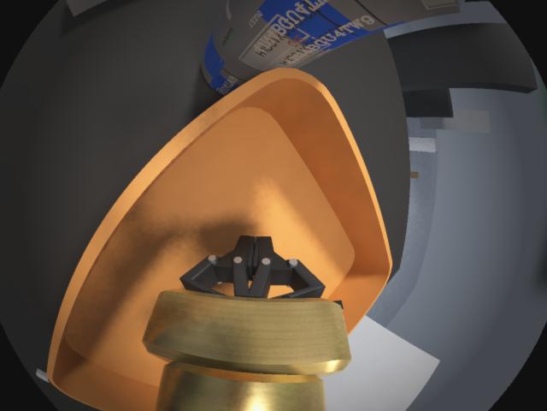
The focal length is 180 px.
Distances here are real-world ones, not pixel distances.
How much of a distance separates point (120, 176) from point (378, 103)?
11.30 inches

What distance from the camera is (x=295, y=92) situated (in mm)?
86

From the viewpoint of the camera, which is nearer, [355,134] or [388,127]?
[355,134]

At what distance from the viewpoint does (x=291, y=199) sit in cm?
14.9

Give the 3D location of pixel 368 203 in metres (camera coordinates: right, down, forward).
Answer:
(0.070, -0.002, 0.124)

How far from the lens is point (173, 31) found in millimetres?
74

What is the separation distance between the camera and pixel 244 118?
116 millimetres

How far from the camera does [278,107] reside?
110 millimetres

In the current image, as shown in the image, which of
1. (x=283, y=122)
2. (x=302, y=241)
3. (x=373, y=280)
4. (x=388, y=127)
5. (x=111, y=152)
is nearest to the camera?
(x=111, y=152)

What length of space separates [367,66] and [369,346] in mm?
727

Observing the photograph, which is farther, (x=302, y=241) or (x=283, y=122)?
(x=302, y=241)

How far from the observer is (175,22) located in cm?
7.2

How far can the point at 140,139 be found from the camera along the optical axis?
3.45 inches

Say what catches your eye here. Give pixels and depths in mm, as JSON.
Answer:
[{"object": "bin", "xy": [202, 211], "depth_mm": 115}, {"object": "can", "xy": [298, 32], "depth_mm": 41}]

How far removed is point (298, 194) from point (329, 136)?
0.061 m

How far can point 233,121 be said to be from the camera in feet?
0.369

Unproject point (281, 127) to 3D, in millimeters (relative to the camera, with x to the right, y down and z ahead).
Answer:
(6, -59, 130)

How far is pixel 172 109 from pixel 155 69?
0.109ft
